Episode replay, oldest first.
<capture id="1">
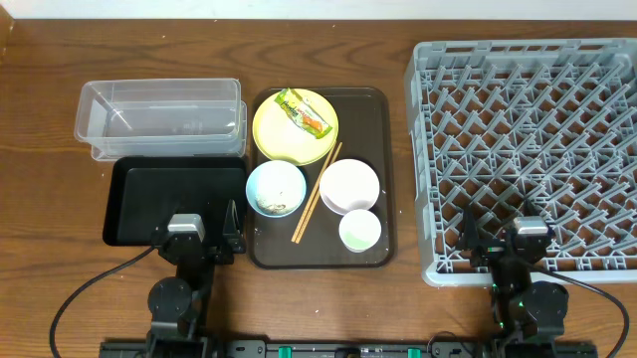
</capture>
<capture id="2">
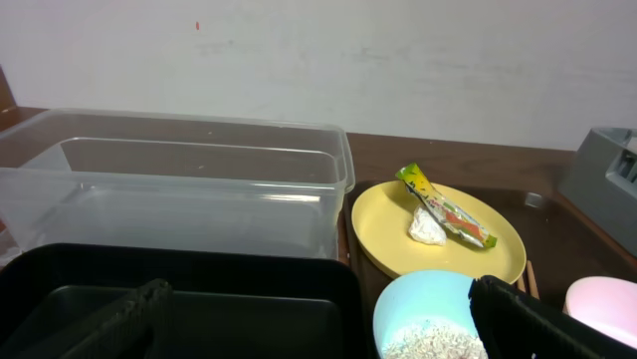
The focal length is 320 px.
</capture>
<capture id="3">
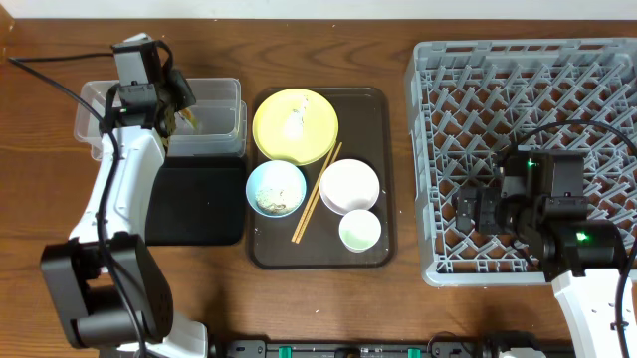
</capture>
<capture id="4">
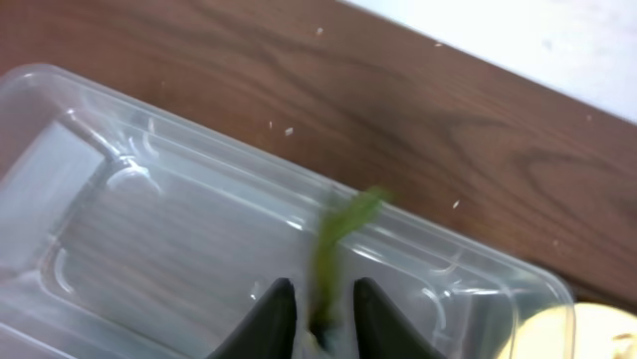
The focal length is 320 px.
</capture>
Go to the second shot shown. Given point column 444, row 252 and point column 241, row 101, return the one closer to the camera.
point column 444, row 252
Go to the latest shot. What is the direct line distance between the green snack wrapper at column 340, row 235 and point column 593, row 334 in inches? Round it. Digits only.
8
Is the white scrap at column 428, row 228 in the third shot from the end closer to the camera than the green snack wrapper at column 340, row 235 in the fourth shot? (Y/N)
N
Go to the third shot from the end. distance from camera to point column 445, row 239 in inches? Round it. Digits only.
14
